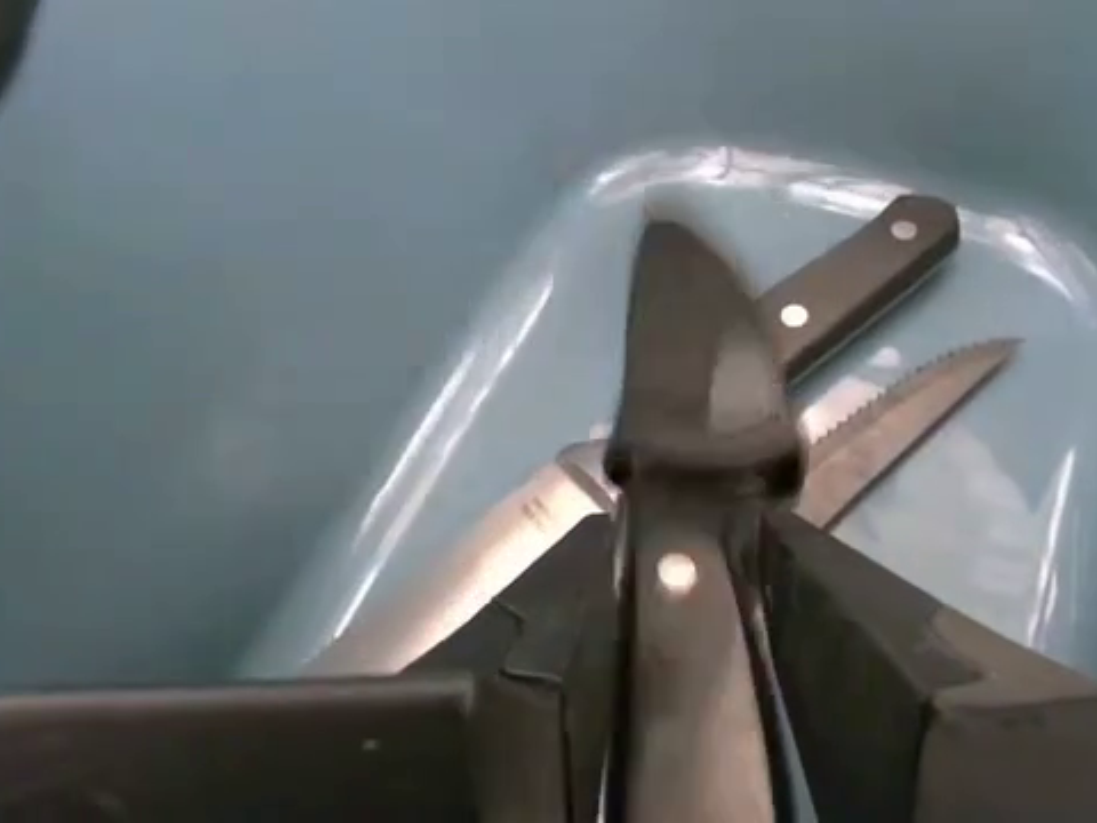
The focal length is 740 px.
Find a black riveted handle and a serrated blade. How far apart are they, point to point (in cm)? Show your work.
Black riveted handle: at (876, 254), depth ≈ 17.4 cm
Serrated blade: at (924, 389), depth ≈ 16.8 cm
Offset in the image plane ≈ 3.3 cm
Depth offset = 17.4 - 16.8 = 0.6 cm
Straight-line distance = √(offset in the image plane² + depth offset²) = √(3.3² + 0.6²) = 3.4 cm
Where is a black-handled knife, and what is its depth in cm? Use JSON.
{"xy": [684, 369], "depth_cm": 11.7}
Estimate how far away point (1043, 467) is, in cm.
16.1
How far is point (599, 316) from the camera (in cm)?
20.0
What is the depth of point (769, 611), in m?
0.10
